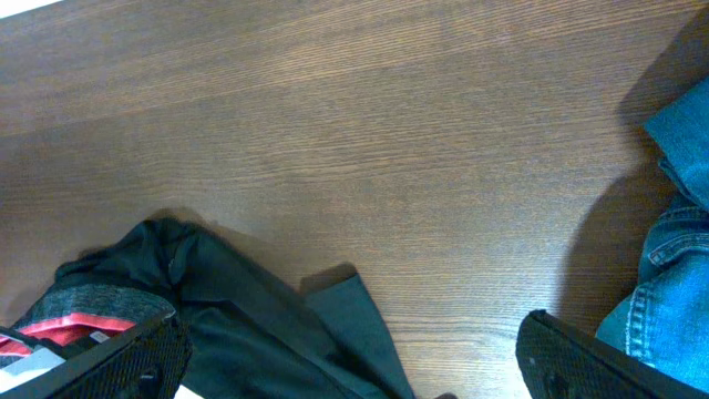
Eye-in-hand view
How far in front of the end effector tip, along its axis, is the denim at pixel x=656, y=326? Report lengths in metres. About 0.121 metres
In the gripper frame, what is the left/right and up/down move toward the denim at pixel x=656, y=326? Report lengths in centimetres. Right: 21.4 centimetres; down: 11.5 centimetres
